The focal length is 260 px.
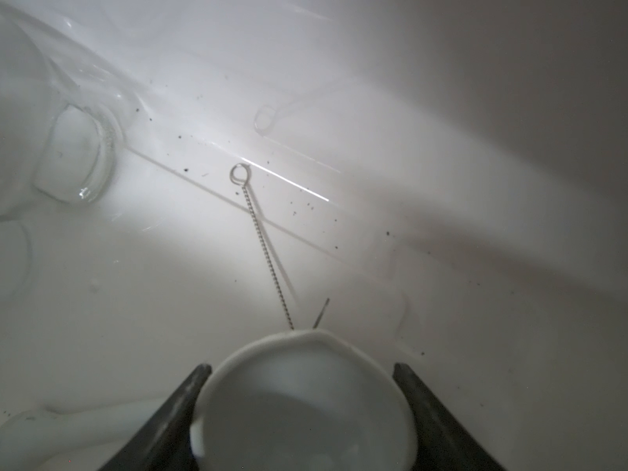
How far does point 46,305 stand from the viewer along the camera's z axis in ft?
0.466

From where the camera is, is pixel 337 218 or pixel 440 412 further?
pixel 337 218

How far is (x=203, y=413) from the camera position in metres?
0.072

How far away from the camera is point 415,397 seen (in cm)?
7.9

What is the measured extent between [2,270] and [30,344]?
4.3 centimetres

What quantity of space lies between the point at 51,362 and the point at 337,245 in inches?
6.71

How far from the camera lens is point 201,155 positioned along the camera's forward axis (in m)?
0.126

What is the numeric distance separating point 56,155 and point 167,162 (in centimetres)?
6.8

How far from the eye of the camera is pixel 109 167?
0.134 meters

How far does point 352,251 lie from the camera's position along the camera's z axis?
12.1 cm

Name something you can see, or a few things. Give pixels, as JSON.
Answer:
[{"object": "white spouted dish", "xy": [298, 420]}, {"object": "wire brush", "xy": [264, 244]}]

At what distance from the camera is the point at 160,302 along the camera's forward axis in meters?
0.131

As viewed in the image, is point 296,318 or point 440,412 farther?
point 296,318

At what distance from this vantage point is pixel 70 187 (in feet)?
0.451

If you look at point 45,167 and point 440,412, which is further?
point 45,167

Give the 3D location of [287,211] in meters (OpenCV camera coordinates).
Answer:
(-0.012, -0.011, 0.123)

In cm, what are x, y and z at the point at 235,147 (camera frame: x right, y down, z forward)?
(-3.8, -3.9, 12.4)

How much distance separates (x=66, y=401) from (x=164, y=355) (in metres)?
0.068
